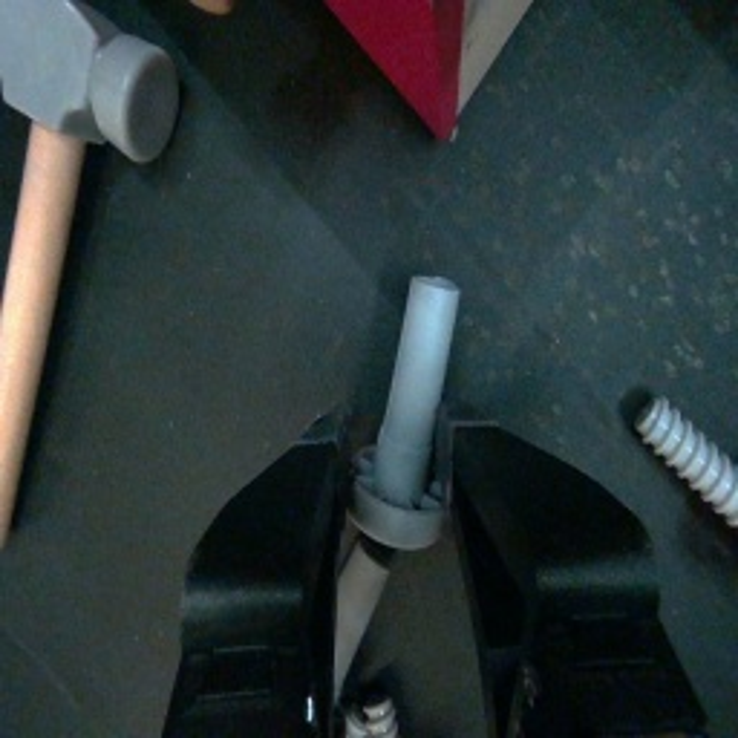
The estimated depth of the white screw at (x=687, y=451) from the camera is 0.14 m.
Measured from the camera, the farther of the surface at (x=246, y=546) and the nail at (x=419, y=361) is the nail at (x=419, y=361).
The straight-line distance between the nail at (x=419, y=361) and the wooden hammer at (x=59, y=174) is 0.12 m.
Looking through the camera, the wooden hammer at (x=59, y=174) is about 0.14 m away.
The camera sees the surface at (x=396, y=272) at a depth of 0.15 m.
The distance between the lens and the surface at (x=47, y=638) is 0.19 m.
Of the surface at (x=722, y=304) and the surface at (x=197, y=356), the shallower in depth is the surface at (x=722, y=304).
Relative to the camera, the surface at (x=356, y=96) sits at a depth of 0.14 m.
